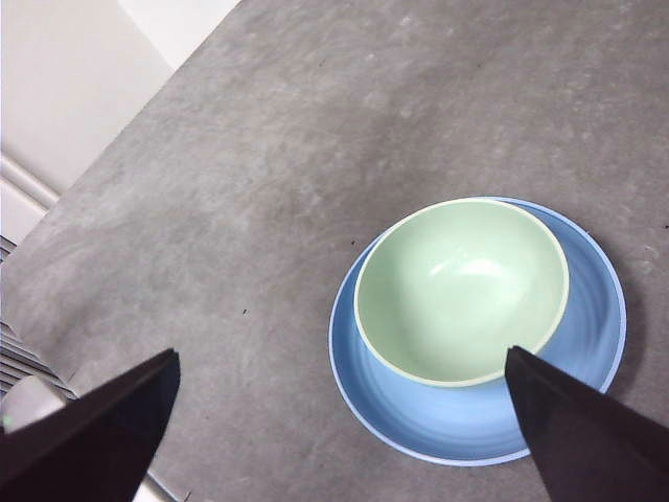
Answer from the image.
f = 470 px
The plate at [465, 426]: how far above or below the gripper axis, as the wrist camera sees it? Tell me briefly.
Answer: Roughly 0.146 m down.
How far away along the pointing direction is the green bowl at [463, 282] from the gripper fingertips? Tell me briefly.
Answer: Around 0.229 m to go.
Would the plate at [465, 426] remain out ahead of the end effector after it moves 0.1 m forward?
Answer: Yep
Must the jaws be moved left so they line up with the plate at [465, 426]?
Answer: Nope
Align with the green bowl: left or right? Tell me briefly.
Answer: Right.
